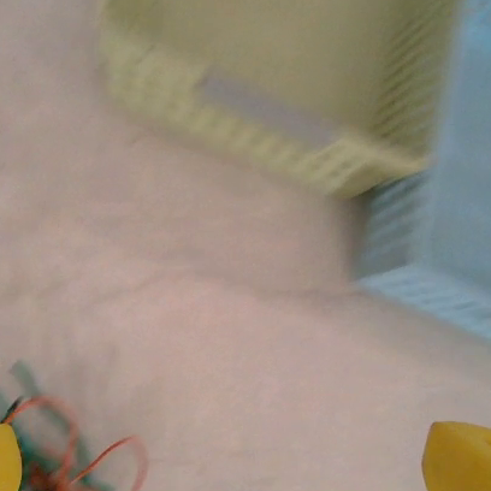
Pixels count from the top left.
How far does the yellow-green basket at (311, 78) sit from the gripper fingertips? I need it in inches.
Something like 13.3 inches.

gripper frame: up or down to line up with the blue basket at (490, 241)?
Go down.

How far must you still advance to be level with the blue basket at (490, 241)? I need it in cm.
28.5 centimeters or so.

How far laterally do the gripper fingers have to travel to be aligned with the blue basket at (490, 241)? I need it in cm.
From here, 22.2 centimeters right.

